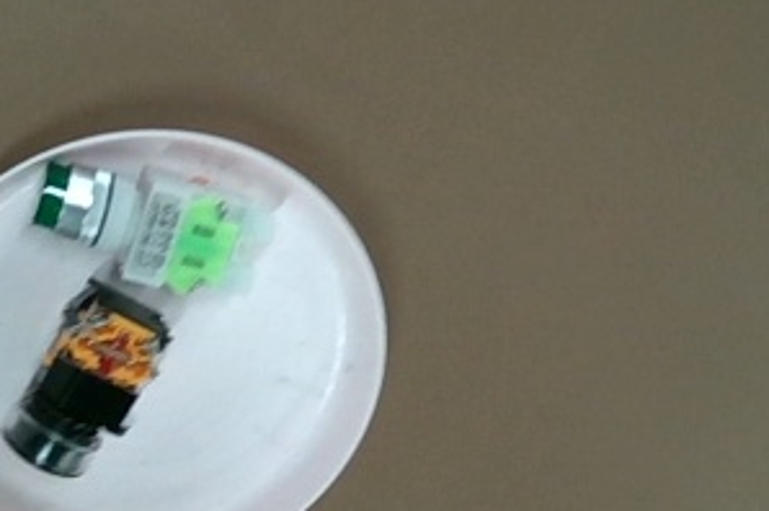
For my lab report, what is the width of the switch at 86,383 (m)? 0.036 meters.
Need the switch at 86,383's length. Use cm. 7.1 centimeters.
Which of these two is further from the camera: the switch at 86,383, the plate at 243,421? The plate.
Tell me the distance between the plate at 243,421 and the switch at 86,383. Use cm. 8.0 centimeters.
